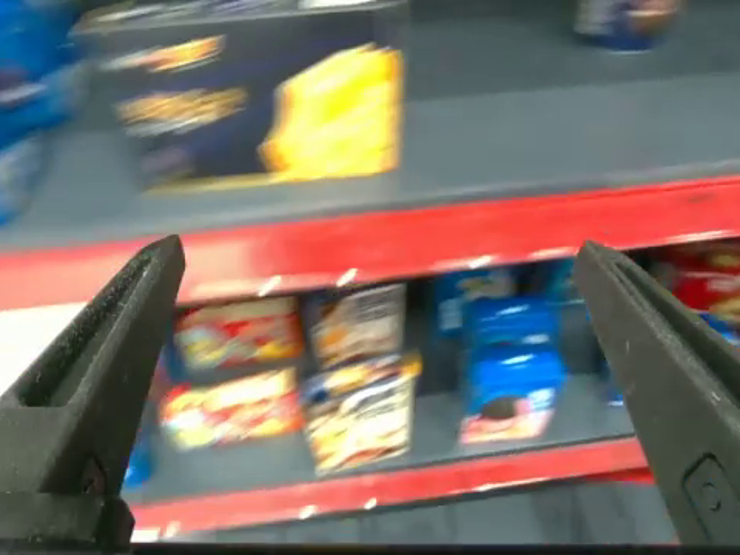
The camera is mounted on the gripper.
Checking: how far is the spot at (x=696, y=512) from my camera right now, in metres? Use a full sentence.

In camera coordinates, the spot at (x=696, y=512) has a depth of 0.082m.

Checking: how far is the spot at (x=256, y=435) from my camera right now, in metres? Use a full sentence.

In camera coordinates, the spot at (x=256, y=435) has a depth of 0.627m.

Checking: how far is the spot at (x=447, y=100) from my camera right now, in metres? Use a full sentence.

In camera coordinates, the spot at (x=447, y=100) has a depth of 0.393m.

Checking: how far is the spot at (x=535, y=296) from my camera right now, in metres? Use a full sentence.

In camera coordinates, the spot at (x=535, y=296) has a depth of 0.644m.

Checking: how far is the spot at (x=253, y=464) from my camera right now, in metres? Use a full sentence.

In camera coordinates, the spot at (x=253, y=464) has a depth of 0.609m.

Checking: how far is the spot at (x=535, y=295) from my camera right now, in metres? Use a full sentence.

In camera coordinates, the spot at (x=535, y=295) has a depth of 0.644m.

